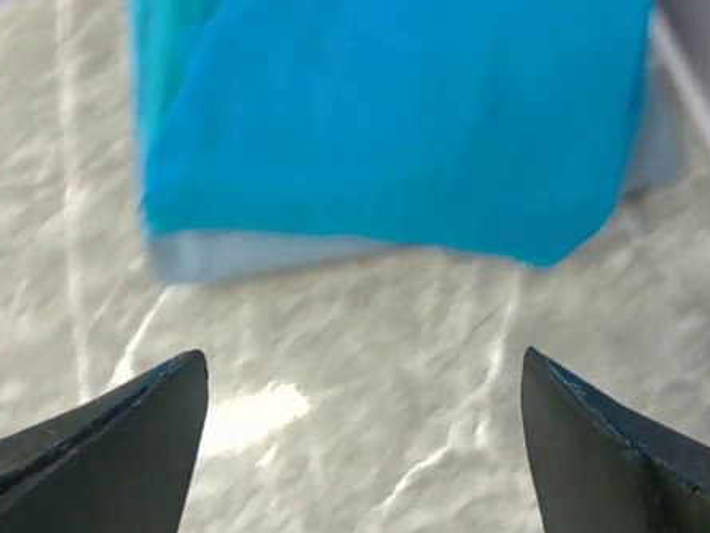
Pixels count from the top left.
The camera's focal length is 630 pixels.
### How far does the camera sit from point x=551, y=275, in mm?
349mm.

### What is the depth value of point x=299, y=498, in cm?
35cm.

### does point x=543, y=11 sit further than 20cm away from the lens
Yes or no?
Yes.

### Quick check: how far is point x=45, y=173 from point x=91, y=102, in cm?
5cm.

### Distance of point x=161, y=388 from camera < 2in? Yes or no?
No.

